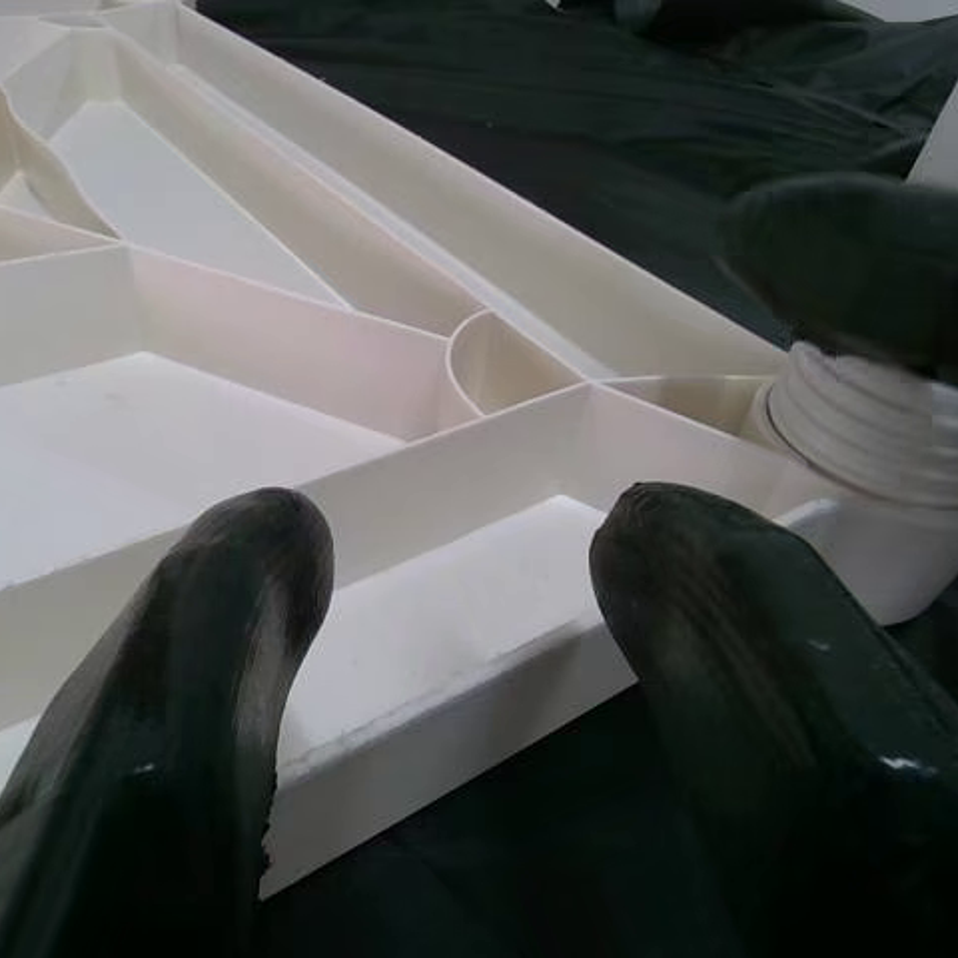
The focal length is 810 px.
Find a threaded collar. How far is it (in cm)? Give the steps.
Pixel: (891, 430)
Opposite edges: (871, 497), (910, 373)
Span in the image = √((910 − 871)² + (497 − 373)²) = 130 px
Real span ≈ 2.1 cm
Distance = focal length × real span ÷ span in the image = 810 × 2.1 ÷ 130 = 13.1 cm
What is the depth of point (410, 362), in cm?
17.2
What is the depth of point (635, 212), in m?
0.31
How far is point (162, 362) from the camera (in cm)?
20.5
